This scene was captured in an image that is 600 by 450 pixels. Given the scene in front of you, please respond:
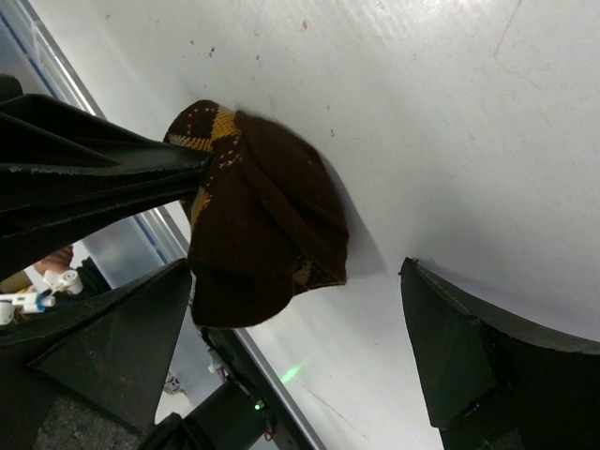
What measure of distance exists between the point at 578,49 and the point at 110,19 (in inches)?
9.96

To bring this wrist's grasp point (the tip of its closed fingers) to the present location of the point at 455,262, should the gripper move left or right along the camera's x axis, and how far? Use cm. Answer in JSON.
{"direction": "right", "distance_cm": 5.9}

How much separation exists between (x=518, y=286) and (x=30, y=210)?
0.540ft

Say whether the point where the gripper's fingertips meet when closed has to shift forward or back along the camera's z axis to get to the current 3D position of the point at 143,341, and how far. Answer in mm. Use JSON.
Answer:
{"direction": "back", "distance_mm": 40}

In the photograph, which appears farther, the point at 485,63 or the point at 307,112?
the point at 307,112

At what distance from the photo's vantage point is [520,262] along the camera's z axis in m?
0.116

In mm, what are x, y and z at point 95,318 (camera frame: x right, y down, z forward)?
(-51, 23, 87)

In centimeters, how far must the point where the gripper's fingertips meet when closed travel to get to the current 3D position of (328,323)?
8.4

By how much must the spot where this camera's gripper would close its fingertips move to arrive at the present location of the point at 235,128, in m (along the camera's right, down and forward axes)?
(-0.026, -0.060, 0.012)

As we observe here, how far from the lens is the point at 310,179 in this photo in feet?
0.493

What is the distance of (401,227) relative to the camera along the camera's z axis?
0.144m

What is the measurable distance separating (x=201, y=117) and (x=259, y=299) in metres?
0.089

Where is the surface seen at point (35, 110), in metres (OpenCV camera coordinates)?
(-0.114, -0.047, 0.152)

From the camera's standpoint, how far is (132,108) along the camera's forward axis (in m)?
0.270

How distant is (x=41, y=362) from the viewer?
68mm

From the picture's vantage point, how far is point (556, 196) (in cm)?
10.0

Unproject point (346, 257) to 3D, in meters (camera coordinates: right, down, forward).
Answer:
(0.017, 0.015, 0.164)

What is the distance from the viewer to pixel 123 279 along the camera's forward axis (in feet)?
2.154

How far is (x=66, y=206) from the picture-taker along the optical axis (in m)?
0.128

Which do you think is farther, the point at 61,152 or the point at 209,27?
the point at 209,27

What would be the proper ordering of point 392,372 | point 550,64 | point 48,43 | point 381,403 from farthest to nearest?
point 48,43 > point 381,403 > point 392,372 > point 550,64

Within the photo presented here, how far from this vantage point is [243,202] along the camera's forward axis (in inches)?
5.62

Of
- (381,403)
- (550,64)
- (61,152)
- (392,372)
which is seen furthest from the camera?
(381,403)

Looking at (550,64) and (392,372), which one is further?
(392,372)

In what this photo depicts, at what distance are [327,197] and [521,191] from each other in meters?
0.072

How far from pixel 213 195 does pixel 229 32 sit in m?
0.074

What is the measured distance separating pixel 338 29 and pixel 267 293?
0.098 m
